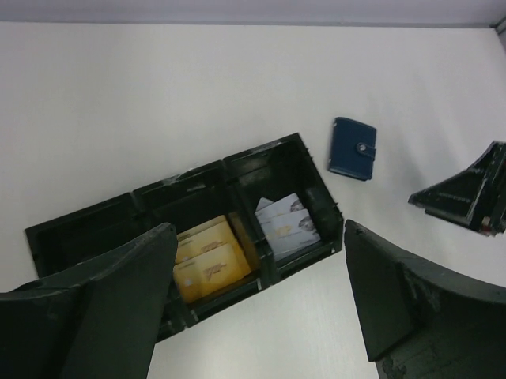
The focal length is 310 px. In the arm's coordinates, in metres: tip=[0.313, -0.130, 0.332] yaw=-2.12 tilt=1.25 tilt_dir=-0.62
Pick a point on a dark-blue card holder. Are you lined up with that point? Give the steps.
Dark-blue card holder: at (353, 138)
Spot straight below the gripper: (216, 281)
Offset right in the picture ~ 0.223 m
Offset up in the picture ~ 0.244 m
Picture right, in the arm's axes = (cos(yaw), sin(yaw)) = (cos(-2.12), sin(-2.12)) = (-0.522, -0.853)
Picture up, in the arm's axes = (-sin(yaw), cos(yaw)) = (0.853, -0.522)
Move = offset right * picture right + offset up * picture up = 0.223 * (-0.522, -0.853) + 0.244 * (0.853, -0.522) = (0.092, -0.318) m
Goal = tip + move = (0.313, -0.130) + (0.092, -0.318) = (0.405, -0.448) m
Distance to move = sqrt(0.092**2 + (-0.318)**2) = 0.331 m
Lined up (within 0.02 m)? 0.331 >= 0.02, so no
